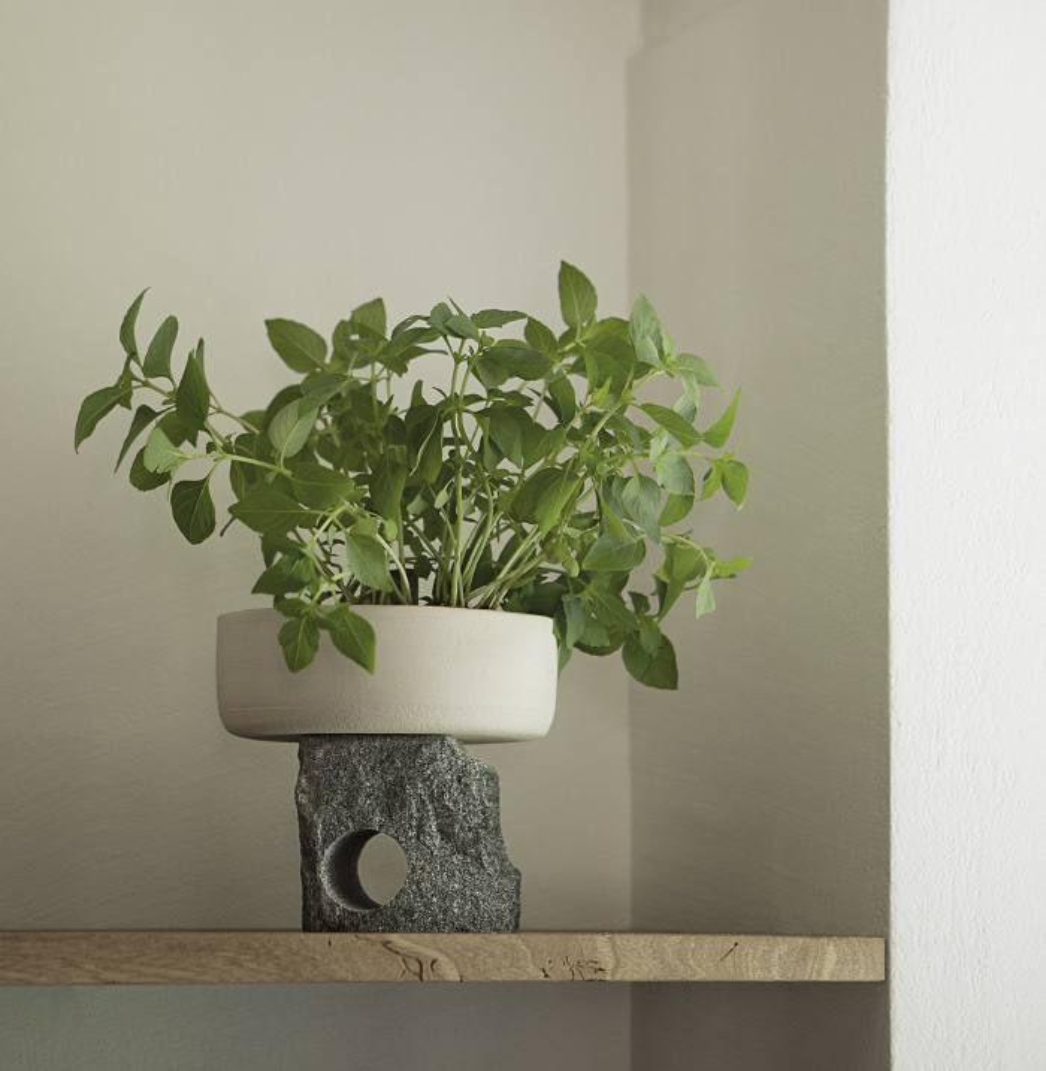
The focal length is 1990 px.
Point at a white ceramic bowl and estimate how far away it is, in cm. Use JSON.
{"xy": [404, 684], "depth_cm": 114.2}
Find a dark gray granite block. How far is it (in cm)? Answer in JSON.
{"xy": [422, 828], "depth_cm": 115.5}
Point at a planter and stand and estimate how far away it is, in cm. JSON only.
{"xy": [398, 756], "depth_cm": 115.9}
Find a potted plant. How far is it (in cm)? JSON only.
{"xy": [441, 502], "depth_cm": 122.1}
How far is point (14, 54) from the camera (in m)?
1.406
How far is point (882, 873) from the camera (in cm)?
123.5
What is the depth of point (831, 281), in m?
1.334
